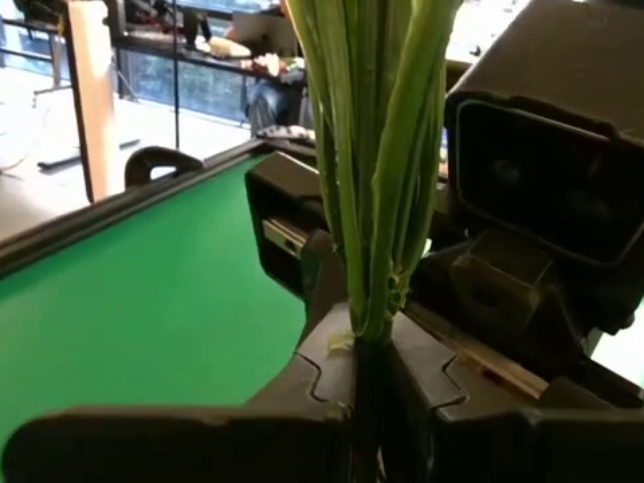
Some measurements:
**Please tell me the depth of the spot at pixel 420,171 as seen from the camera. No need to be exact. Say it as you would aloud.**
eighty-six millimetres

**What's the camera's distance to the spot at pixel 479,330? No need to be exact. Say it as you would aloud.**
one hundred twenty-five millimetres

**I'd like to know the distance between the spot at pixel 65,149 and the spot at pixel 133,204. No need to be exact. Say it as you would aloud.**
two thousand seven hundred eighty-seven millimetres

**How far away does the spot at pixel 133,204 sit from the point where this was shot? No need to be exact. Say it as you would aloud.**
four hundred ten millimetres

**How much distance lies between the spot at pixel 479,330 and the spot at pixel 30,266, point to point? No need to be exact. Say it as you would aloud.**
three hundred twenty-one millimetres

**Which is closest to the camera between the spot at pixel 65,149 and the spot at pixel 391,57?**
the spot at pixel 391,57

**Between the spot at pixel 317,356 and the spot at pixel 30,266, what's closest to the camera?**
the spot at pixel 317,356

